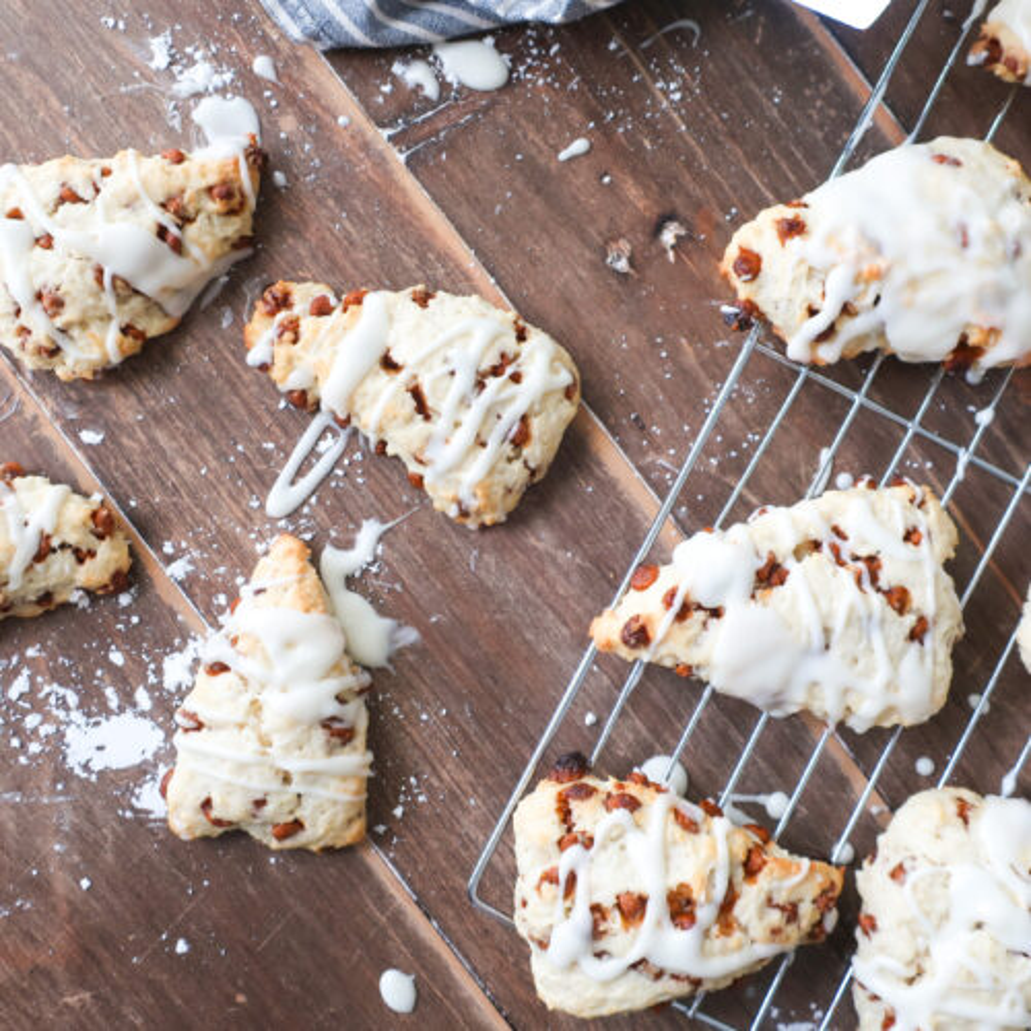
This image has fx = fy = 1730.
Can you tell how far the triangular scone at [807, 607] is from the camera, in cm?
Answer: 43.8 cm.
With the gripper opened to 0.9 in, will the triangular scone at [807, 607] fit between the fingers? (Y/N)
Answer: N.
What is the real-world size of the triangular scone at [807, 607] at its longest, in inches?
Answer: Looks like 3.6 in.
